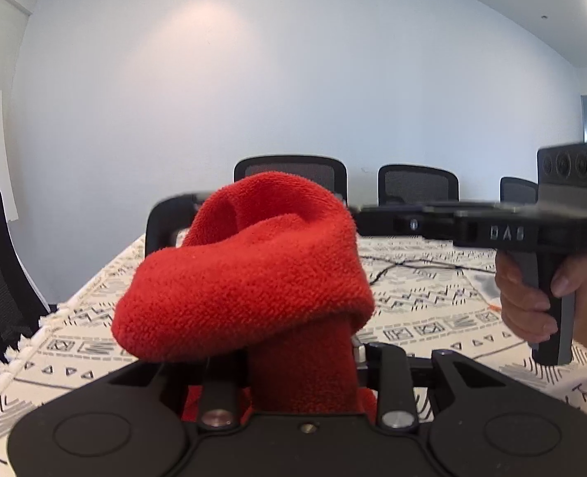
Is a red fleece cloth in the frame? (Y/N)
Y
